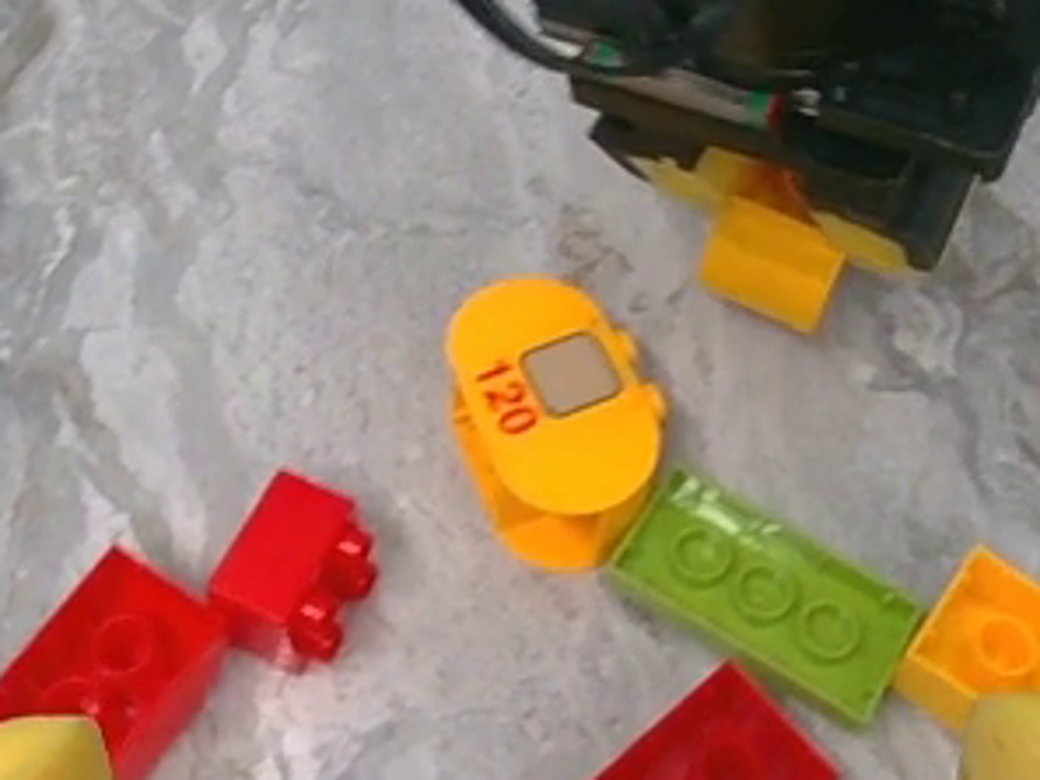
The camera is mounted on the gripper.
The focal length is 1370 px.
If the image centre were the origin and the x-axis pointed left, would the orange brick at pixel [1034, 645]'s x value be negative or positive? negative
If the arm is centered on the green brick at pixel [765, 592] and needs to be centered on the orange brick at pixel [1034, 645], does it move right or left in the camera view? right
